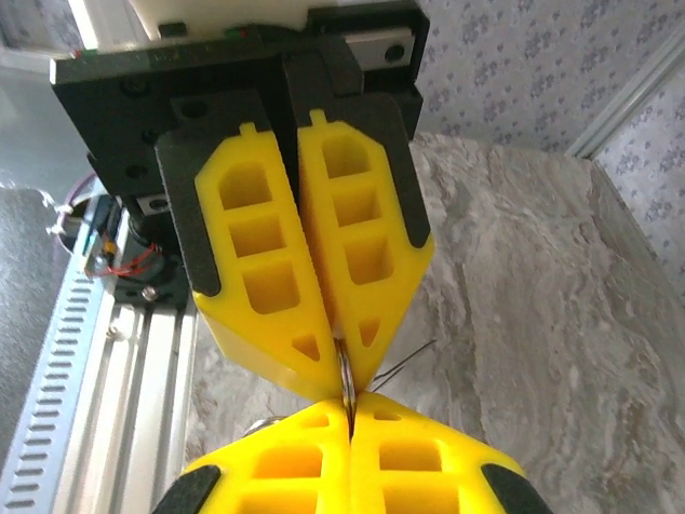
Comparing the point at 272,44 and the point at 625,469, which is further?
the point at 625,469

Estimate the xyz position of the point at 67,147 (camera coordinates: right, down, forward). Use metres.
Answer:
(-0.336, -0.134, 0.512)

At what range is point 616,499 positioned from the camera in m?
0.439

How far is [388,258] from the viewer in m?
0.096

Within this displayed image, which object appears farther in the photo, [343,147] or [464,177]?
[464,177]

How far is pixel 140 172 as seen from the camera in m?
0.123

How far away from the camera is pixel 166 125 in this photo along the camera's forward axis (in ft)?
0.359

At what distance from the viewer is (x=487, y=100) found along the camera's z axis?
2.495ft

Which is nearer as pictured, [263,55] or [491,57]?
[263,55]

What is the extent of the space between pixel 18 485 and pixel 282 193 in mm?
381

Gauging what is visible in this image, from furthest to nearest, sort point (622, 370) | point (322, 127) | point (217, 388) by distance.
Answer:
point (622, 370) > point (217, 388) > point (322, 127)

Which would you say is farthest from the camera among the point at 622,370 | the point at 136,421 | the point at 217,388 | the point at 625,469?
the point at 622,370

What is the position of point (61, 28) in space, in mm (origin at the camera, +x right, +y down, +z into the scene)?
(-392, -318, 585)

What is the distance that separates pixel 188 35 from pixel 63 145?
51.1cm

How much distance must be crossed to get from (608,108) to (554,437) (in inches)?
25.66

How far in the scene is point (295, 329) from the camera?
8.8 centimetres

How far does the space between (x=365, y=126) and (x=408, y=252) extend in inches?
1.24

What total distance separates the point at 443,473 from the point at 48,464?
0.394 m

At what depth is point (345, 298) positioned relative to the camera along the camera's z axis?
0.091 m

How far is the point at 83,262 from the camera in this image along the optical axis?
0.418 metres

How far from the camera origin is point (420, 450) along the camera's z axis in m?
0.072

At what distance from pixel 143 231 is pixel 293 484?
43.8cm

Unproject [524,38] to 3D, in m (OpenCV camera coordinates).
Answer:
(0.291, -0.350, 0.668)
